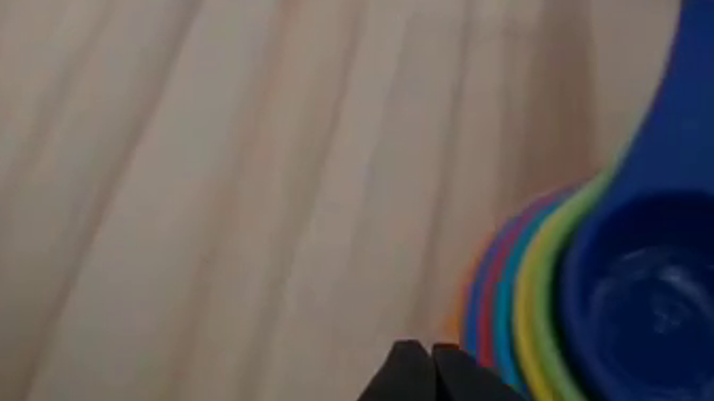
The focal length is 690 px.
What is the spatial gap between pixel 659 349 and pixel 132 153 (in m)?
0.16

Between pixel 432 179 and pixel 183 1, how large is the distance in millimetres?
107

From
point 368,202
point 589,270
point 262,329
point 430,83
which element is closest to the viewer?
point 589,270

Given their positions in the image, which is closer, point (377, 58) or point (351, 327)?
point (351, 327)

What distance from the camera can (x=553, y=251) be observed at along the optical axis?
0.13 m

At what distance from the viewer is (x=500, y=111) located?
234mm

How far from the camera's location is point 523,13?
0.840 ft

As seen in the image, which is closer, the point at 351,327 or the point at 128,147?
the point at 351,327

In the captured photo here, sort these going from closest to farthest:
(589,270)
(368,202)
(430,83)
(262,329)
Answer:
(589,270) → (262,329) → (368,202) → (430,83)

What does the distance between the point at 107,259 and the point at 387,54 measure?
11.5cm

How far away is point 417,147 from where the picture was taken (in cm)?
22.4

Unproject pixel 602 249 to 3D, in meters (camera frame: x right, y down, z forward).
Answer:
(0.049, 0.010, 0.135)

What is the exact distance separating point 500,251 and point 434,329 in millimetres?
58

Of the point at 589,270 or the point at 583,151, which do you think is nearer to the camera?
the point at 589,270

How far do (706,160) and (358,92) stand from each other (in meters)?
0.12

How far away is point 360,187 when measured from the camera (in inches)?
8.44

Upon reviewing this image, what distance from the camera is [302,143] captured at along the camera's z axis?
221mm

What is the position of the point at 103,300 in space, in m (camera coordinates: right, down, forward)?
(-0.070, 0.028, 0.190)

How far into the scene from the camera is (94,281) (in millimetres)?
193

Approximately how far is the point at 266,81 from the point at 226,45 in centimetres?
2.0

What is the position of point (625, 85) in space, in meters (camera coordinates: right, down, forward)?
(0.095, -0.040, 0.244)

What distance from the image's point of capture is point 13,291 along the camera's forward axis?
18.9cm

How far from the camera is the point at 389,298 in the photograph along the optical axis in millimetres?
197
